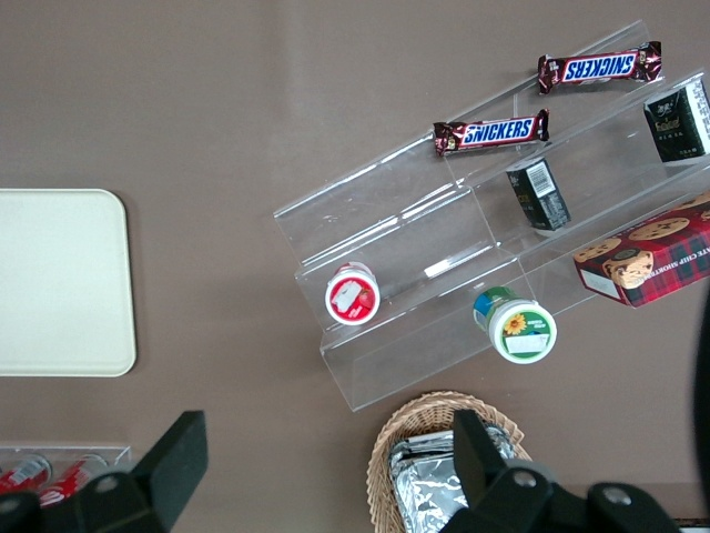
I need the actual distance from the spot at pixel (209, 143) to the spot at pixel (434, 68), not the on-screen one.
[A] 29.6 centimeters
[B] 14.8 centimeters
A
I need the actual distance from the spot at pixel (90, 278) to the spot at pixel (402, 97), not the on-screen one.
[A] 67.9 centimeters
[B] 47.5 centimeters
B
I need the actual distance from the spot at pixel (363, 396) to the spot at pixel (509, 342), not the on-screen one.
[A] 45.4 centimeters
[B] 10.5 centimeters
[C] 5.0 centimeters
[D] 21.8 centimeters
D
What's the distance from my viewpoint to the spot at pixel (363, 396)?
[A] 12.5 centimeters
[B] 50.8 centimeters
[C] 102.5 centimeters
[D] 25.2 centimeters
B
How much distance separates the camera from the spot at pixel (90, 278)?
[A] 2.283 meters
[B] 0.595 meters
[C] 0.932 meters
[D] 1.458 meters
B
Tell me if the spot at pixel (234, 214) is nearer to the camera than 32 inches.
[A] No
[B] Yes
B
